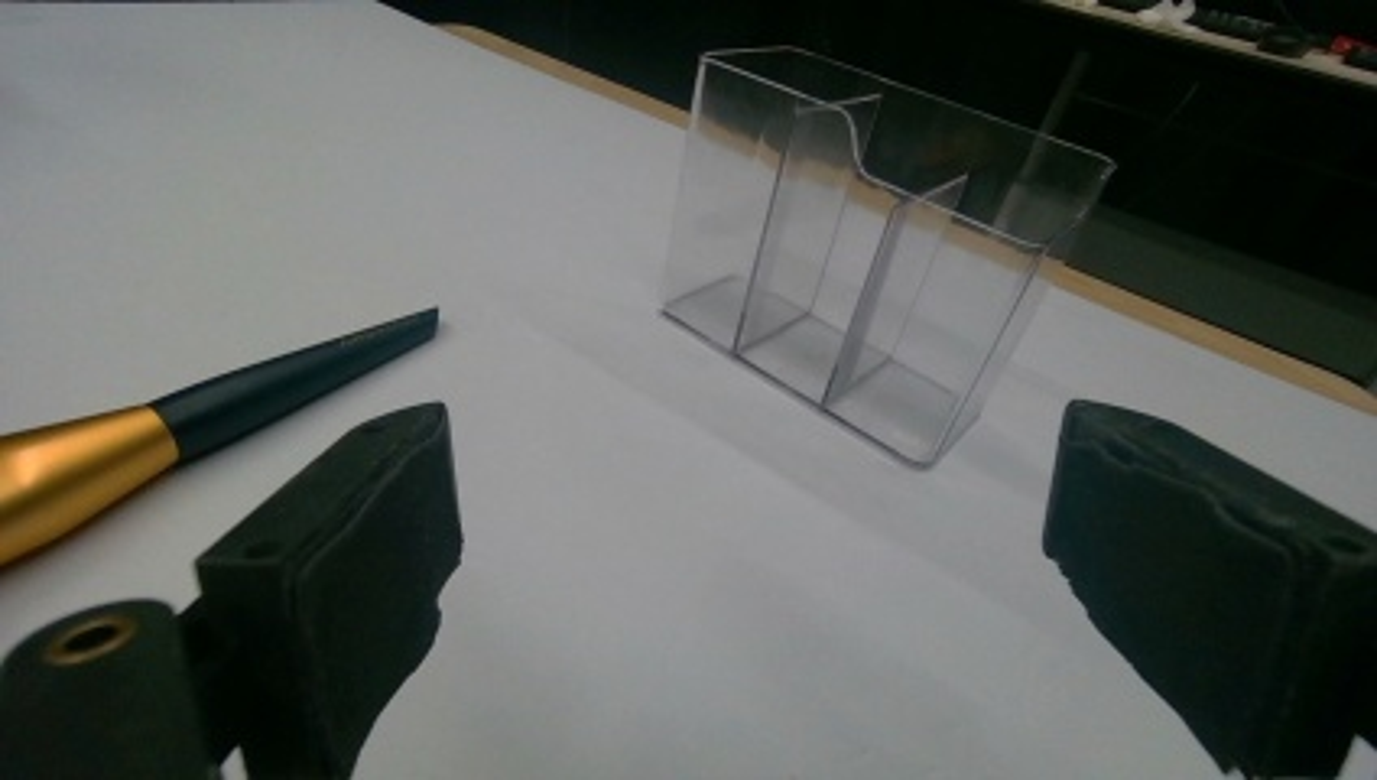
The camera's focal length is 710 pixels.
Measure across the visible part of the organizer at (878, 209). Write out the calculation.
Physical size: about 11.5 cm
Edge pixels: (764, 373), (919, 91)
Apparent size = sqrt((919 - 764)^2 + (373 - 91)^2) = 322 px
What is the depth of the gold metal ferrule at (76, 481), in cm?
16.8
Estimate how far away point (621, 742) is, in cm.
15.2
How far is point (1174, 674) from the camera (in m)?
0.07
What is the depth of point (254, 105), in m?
0.39
